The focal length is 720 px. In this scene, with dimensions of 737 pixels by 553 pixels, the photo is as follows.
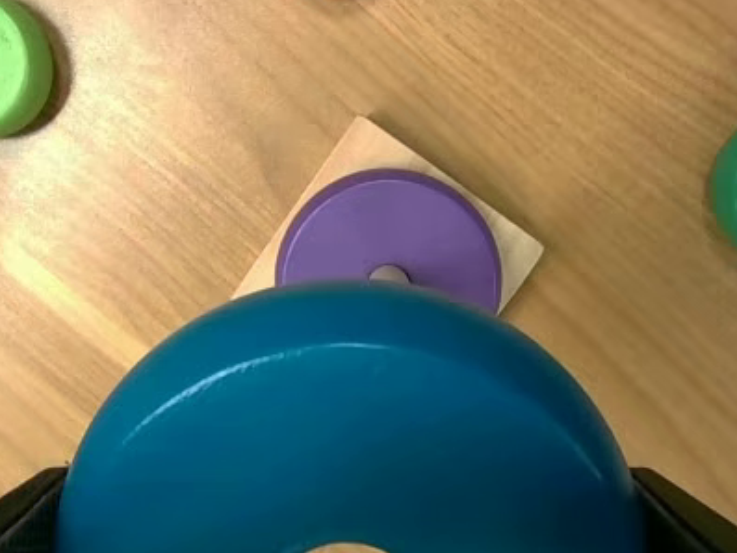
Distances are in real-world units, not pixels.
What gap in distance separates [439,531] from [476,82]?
8.60 inches

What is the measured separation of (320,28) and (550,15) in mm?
85

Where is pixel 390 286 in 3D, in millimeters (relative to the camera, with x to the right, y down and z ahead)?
(2, 1, 81)

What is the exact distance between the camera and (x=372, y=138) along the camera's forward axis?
25.2 cm

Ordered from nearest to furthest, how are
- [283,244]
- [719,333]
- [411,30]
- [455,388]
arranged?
[455,388]
[283,244]
[411,30]
[719,333]

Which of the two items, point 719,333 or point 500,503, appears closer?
point 500,503

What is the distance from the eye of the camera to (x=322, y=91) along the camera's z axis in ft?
0.877

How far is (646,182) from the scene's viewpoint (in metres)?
0.276

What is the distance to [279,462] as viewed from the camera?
73 millimetres

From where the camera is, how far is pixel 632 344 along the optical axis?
0.289 meters

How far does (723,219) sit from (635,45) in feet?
0.236

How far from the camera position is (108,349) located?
28.7 centimetres

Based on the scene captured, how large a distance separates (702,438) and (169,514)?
0.902 ft

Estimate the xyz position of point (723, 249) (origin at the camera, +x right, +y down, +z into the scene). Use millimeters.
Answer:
(137, -11, 281)

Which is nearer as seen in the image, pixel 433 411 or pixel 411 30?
pixel 433 411

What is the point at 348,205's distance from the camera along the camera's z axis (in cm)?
23.6

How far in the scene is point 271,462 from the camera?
7.3 centimetres

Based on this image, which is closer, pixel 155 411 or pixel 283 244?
pixel 155 411

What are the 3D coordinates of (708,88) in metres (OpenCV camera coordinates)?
(0.127, -0.071, 0.269)

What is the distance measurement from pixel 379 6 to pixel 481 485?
22.3 centimetres

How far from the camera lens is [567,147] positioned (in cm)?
27.3

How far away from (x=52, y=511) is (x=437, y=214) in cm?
17.3

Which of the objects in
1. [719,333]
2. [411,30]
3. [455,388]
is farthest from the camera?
[719,333]
